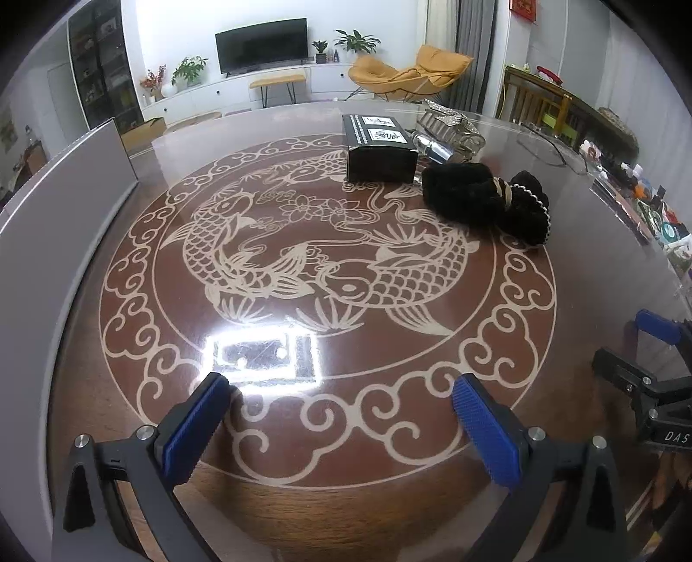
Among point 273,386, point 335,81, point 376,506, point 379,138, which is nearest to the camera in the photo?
point 376,506

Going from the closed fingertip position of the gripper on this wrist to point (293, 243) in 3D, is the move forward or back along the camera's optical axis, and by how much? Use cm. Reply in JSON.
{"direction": "forward", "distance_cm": 4.2}

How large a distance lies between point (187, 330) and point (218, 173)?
0.613 ft

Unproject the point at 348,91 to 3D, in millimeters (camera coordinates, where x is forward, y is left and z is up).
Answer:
(2057, -88, 2052)

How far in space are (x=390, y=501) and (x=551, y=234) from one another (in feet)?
0.826

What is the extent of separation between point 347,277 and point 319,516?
0.417 feet

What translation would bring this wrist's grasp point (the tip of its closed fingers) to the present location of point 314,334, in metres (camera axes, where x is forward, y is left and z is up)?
(0.004, 0.013, 0.016)

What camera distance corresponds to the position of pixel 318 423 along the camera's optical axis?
10.9 centimetres

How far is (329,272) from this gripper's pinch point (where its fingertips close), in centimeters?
5.7

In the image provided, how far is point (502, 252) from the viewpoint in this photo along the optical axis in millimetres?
171

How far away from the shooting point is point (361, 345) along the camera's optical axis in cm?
13.1

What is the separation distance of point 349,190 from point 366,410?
17.0cm

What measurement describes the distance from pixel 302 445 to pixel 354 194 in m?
0.183

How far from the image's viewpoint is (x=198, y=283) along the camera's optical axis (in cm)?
15.4

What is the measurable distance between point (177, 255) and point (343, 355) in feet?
0.469

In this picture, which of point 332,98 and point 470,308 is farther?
point 332,98

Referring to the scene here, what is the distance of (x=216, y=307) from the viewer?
0.473 ft

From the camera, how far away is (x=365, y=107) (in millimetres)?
377

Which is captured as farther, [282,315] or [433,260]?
[433,260]

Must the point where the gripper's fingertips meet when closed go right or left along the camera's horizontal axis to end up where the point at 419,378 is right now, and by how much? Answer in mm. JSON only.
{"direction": "right", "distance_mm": 39}

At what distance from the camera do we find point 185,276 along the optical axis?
15.8 cm

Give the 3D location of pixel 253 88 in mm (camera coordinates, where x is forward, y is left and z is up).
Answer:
(1900, 848, 2053)

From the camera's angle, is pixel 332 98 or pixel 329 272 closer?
pixel 329 272

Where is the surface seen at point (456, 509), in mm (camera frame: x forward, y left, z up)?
(82, -52, -94)

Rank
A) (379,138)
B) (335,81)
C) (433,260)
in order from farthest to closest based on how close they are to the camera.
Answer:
(335,81) > (379,138) > (433,260)

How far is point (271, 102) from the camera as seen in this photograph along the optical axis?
2028mm

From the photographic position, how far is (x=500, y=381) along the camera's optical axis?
0.117 metres
